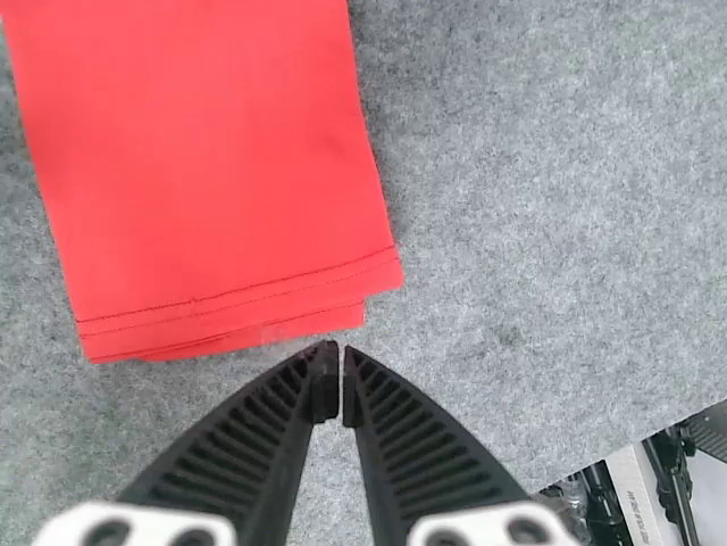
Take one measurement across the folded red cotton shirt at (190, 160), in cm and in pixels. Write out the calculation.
True span: about 14.5 cm
Edge pixels: (41, 191), (365, 125)
Apparent span = sqrt((365 - 41)^2 + (191 - 125)^2) = 331 px
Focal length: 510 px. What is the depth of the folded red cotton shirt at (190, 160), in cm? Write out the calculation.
Depth = focal length * true span / apparent span = 510 * 14.5 / 331 = 22.3 cm
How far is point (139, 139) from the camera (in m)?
0.226
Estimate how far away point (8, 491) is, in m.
0.257
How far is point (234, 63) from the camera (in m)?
0.224
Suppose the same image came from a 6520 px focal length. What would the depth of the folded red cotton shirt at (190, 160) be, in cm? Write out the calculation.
Depth = focal length * true span / apparent span = 6520 * 14.5 / 331 = 285.6 cm
